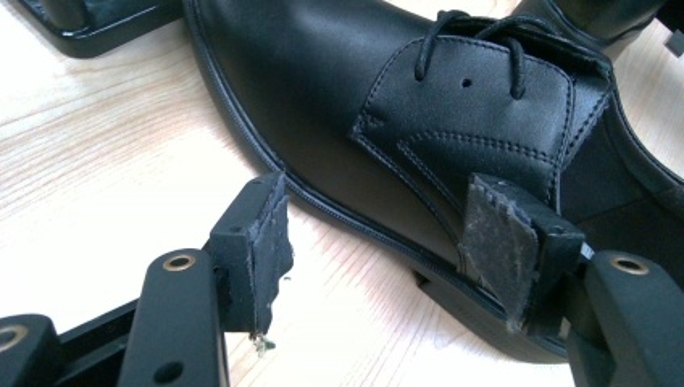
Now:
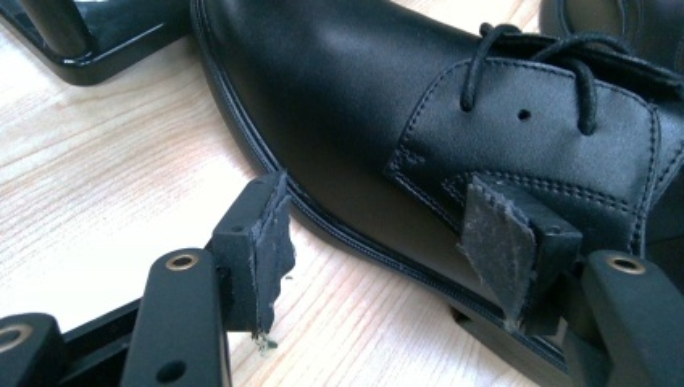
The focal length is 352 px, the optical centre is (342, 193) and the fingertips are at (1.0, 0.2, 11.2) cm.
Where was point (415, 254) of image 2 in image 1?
[381, 218]
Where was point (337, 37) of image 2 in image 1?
[313, 19]
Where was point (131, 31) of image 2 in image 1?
[127, 11]
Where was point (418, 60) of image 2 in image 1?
[382, 39]
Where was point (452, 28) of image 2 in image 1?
[412, 14]
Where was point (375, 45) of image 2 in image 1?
[345, 27]
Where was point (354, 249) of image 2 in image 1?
[325, 213]
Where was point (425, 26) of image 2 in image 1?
[388, 12]
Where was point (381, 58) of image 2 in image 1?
[350, 37]
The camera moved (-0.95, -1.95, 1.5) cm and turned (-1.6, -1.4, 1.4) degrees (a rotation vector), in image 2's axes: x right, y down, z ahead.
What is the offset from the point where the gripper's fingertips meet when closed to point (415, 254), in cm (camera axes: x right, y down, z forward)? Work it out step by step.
Match in image 1: (381, 218)
Lens distortion: small
Without the rotation = (381, 218) rotated by (1.6, 1.4, -1.4) degrees = (390, 207)
Shift in y = 207 - 254 = -47 px
Pixels from centre = 207 - 193 = 14 px
Depth = (focal length * move down - pixels from centre * move ahead) / shift = (352 * (-1.95) - 14 * 1.5) / (-47) = (-686.4 - 21) / (-47) = -707.4 / (-47) = 15.1 cm
Right of the camera = (x - centre x) * depth / focal length = (415 - 342) * 15.1 / 352 = 3.1 cm
Down from the camera = (y - centre y) * depth / focal length = (254 - 193) * 15.1 / 352 = 2.6 cm
From the fingertips = (right, down, depth) - fingertips = (3.1, 2.6, 15.1) - (1.0, 0.2, 11.2) = (2.1, 2.4, 3.9) cm
Would closing now pinch that exact spot? no
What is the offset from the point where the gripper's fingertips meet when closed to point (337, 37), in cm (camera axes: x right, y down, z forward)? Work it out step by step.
Match in image 1: (313, 19)
Lens distortion: small
Without the rotation = (313, 19) rotated by (1.6, 1.4, -1.4) degrees = (317, 8)
Shift in y = 8 - 37 = -29 px
Pixels from centre = 8 - 193 = -185 px
Depth = (focal length * move down - pixels from centre * move ahead) / shift = (352 * (-1.95) - (-185) * 1.5) / (-29) = (-686.4 - (-277.5)) / (-29) = -408.9 / (-29) = 14.1 cm
Right of the camera = (x - centre x) * depth / focal length = (337 - 342) * 14.1 / 352 = -0.2 cm
Down from the camera = (y - centre y) * depth / focal length = (37 - 193) * 14.1 / 352 = -6.2 cm
From the fingertips = (right, down, depth) - fingertips = (-0.2, -6.2, 14.1) - (1.0, 0.2, 11.2) = (-1.2, -6.4, 2.9) cm
Would closing now pinch that exact spot? no
